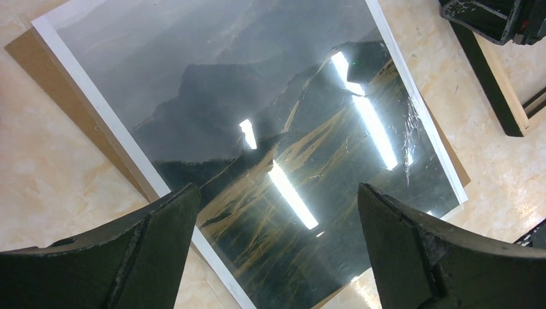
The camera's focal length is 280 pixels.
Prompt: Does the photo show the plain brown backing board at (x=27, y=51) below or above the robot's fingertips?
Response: above

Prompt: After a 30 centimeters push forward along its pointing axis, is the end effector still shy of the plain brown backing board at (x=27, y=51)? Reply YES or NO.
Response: NO

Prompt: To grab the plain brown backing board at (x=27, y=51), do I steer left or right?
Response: left

